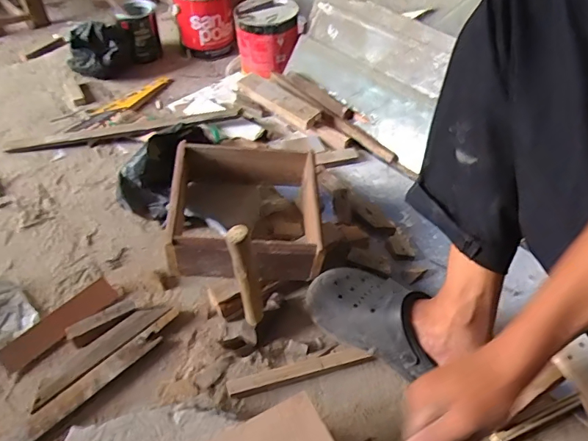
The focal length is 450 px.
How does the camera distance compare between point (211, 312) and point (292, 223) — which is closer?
point (211, 312)

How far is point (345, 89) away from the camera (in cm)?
99.1

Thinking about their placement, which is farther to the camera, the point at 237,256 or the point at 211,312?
the point at 211,312

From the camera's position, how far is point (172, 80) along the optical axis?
113.3 centimetres

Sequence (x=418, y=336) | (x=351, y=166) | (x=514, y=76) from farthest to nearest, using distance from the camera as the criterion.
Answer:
(x=351, y=166) > (x=418, y=336) > (x=514, y=76)

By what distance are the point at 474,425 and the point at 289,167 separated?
0.518 metres

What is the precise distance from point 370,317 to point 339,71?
60.8 cm

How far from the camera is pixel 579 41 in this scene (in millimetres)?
440

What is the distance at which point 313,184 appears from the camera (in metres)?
0.710

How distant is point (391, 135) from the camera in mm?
944

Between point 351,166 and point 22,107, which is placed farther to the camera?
point 22,107

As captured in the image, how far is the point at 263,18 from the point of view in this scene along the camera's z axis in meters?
1.093

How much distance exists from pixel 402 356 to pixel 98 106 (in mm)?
867

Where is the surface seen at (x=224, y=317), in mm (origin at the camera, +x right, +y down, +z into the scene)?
(-106, 146, 678)

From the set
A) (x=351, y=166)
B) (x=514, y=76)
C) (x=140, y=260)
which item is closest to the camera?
(x=514, y=76)

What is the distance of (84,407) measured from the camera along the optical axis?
58.2cm

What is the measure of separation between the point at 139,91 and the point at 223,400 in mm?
783

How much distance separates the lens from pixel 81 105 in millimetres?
1046

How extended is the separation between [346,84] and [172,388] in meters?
0.708

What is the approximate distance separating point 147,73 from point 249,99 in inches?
12.31

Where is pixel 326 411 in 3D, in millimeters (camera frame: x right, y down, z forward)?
(44, 258, 601)

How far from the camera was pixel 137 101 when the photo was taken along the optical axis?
3.461 feet

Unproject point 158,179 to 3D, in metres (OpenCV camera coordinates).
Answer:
(-0.269, -0.081, 0.904)
